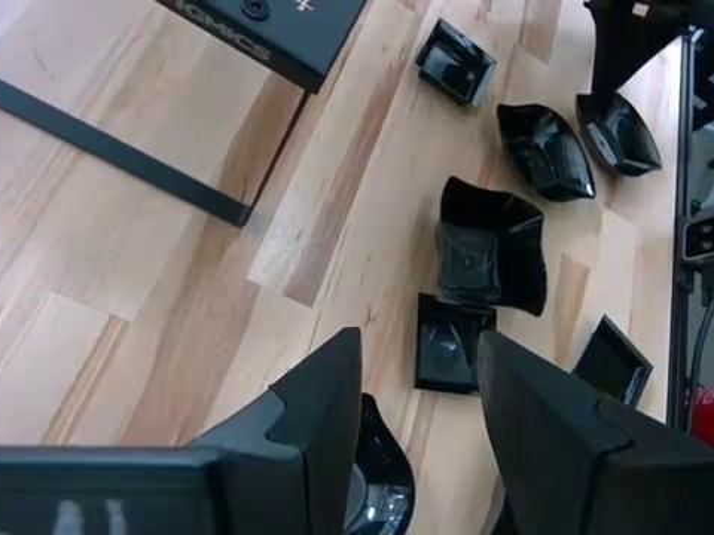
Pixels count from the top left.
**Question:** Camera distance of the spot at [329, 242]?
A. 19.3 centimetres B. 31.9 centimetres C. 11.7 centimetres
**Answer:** B

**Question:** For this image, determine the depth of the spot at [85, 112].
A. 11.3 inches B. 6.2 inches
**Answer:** A

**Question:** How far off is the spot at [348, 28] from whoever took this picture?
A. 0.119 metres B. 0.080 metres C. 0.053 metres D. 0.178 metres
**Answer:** D

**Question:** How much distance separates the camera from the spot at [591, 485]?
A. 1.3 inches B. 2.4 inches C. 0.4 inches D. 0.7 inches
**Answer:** B

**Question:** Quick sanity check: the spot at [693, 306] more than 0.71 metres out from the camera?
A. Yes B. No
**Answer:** B

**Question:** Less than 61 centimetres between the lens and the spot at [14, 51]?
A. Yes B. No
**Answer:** A

